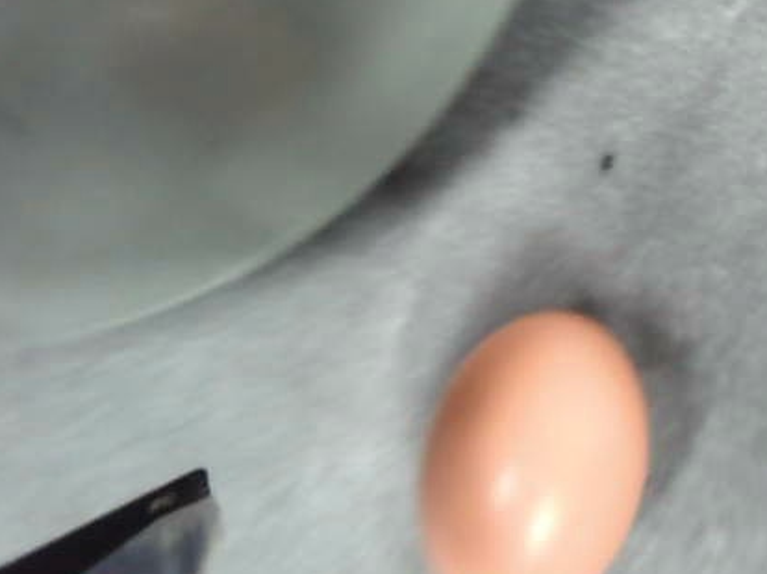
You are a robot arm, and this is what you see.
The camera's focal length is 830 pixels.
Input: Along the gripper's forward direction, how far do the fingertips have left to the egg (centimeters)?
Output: 1.7 centimeters
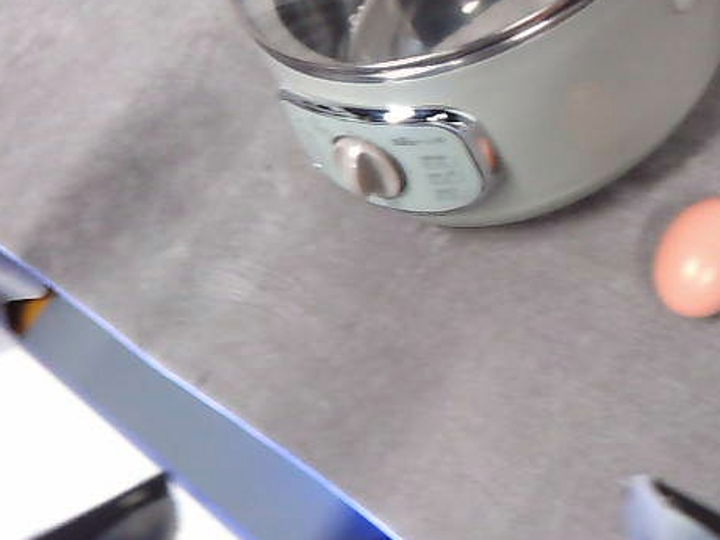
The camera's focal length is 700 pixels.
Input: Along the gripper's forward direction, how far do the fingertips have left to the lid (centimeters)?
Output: 37.4 centimeters
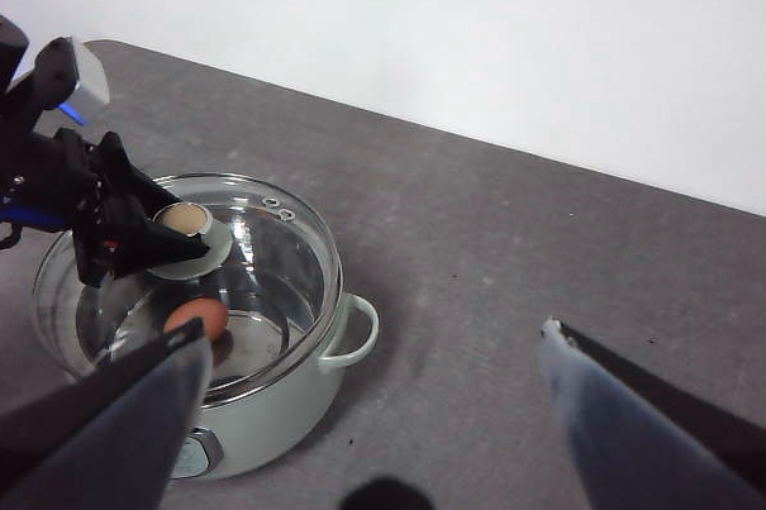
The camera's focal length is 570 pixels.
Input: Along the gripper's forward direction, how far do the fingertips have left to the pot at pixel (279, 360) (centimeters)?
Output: 25.2 centimeters
